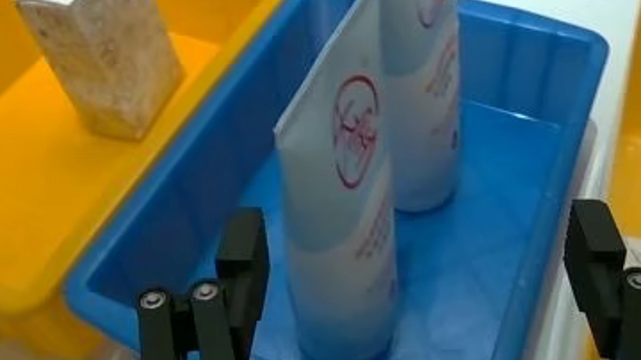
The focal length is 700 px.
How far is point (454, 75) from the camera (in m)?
0.317
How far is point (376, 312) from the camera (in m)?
0.286
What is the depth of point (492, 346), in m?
0.328
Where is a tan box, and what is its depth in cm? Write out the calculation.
Pixel: (88, 8)
Edges: (51, 68), (155, 9)
Apparent span = sqrt((155 - 51)**2 + (68 - 9)**2) = 120 px
True span ~ 6.1 cm
Depth = focal length * true span / apparent span = 700 * 6.1 / 120 = 35.6 cm
